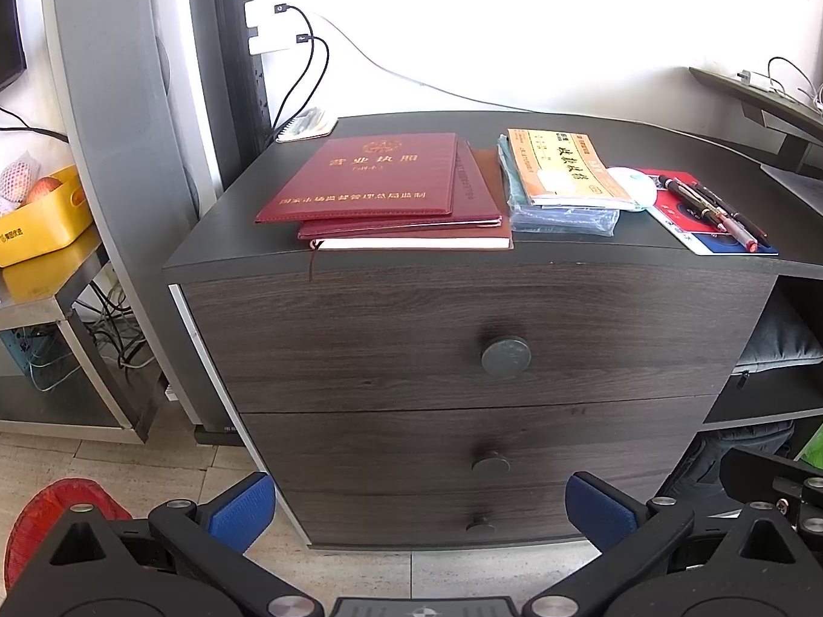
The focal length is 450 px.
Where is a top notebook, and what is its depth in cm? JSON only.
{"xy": [382, 174], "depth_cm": 35.2}
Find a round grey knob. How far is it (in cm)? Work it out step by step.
Pixel: (506, 356)
Edge pixels: (481, 357), (531, 357)
Size in the image = 531 - 481 = 50 px
True size ≈ 4.4 cm
Distance from the camera = focal length × true size / size in the image = 450 × 4.4 / 50 = 39.6 cm
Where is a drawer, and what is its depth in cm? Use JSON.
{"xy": [382, 338], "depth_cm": 38.6}
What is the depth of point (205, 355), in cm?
40.0
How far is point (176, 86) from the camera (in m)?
0.423
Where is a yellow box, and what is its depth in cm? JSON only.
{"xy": [63, 226], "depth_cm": 57.0}
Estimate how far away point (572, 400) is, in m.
0.450
